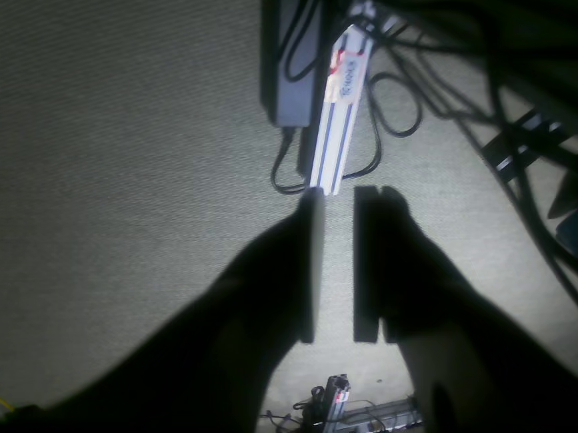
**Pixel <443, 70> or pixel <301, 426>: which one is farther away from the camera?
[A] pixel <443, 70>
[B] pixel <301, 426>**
[B] pixel <301, 426>

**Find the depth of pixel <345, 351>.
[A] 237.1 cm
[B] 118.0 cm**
[B] 118.0 cm

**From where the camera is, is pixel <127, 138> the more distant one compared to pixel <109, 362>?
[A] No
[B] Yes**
[A] No

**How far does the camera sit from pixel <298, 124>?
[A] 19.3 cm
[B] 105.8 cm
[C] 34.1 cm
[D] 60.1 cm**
[D] 60.1 cm

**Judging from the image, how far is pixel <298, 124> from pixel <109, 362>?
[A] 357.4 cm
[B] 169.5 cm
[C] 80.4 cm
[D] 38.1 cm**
[C] 80.4 cm

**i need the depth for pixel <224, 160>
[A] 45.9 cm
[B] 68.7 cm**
[B] 68.7 cm

